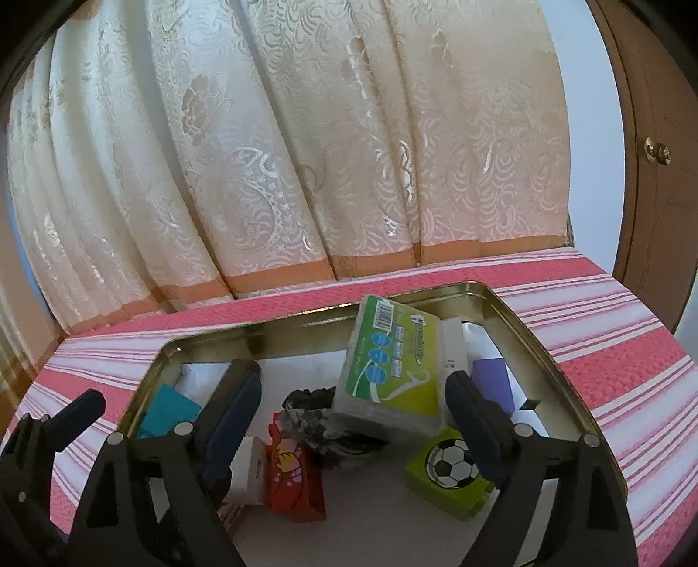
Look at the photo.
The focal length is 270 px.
**Question:** I want the one farther from the camera, the gold metal tray at 511,318 or the blue toy brick at 168,412.
**Answer:** gold metal tray

**Question:** Is pixel 326,319 farther from the camera than the purple block at 493,384? Write 1 for yes and 0 for no.
**Answer:** 1

**Question:** Estimate how far from the lens the green floss-pick box at 392,370 is. [inches]
**Answer:** 4.8

**Question:** What's nearer the camera in this picture, pixel 212,163 or the red toy block at 296,475?
**Answer:** red toy block at 296,475

**Question:** What's the depth to the green football block at 451,469, in inches?
**Answer:** 3.9

**Question:** i need the depth for pixel 241,462
[inches]
**Answer:** 4.3

